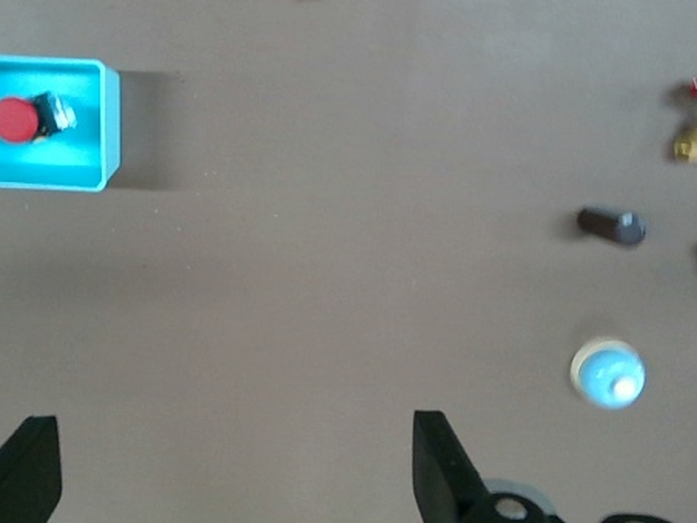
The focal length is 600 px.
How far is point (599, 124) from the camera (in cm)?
55.6
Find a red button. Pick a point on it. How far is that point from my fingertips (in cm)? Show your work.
Where the fingertips would meet: at (240, 427), depth ≈ 16.4 cm
Red button: at (14, 116), depth ≈ 48.3 cm
Ahead = object depth − fingertip depth = 48.3 − 16.4 = 31.9 cm
Right of the fingertips ≈ -20.3 cm
Down from the fingertips ≈ -13.1 cm
Distance = √(ahead² + right² + down²) = √(31.9² + (-20.3)² + (-13.1)²) = 40.0 cm
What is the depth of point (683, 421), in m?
0.616
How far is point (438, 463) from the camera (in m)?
0.123
